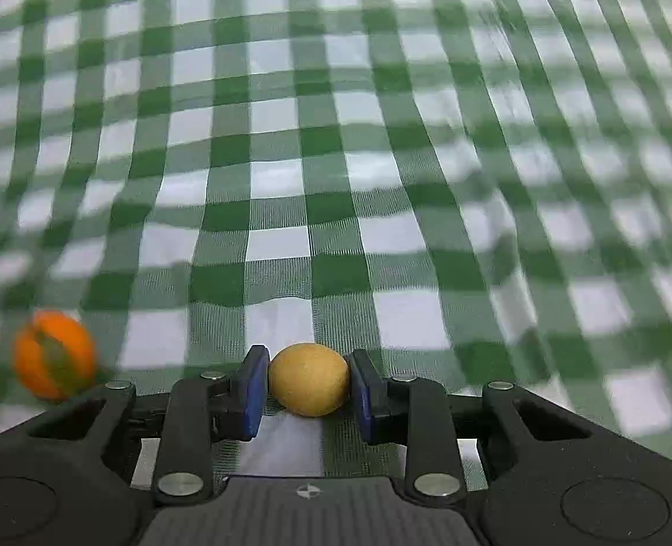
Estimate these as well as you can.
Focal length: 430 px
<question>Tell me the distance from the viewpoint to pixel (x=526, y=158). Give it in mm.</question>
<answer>251</answer>
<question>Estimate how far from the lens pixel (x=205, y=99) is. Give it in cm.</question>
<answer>28.9</answer>
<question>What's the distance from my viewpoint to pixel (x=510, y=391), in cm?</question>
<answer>9.0</answer>
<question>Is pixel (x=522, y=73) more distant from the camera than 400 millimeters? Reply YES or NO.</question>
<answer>NO</answer>
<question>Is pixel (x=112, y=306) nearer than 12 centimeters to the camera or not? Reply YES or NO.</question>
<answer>NO</answer>
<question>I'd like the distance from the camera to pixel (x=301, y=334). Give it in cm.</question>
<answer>17.1</answer>
